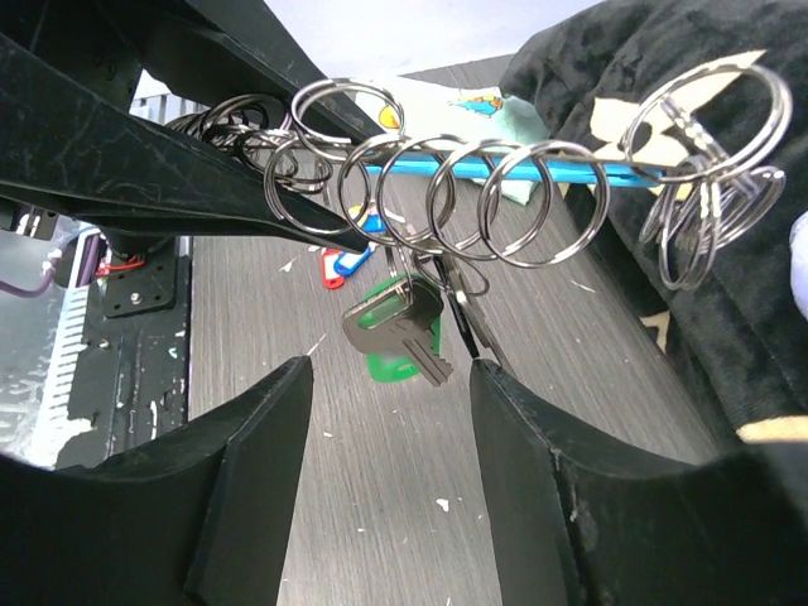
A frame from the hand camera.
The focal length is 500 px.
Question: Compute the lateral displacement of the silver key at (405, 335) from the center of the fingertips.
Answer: Right: 0.004 meters

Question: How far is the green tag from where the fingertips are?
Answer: 0.011 meters

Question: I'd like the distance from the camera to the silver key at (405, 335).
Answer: 0.127 meters

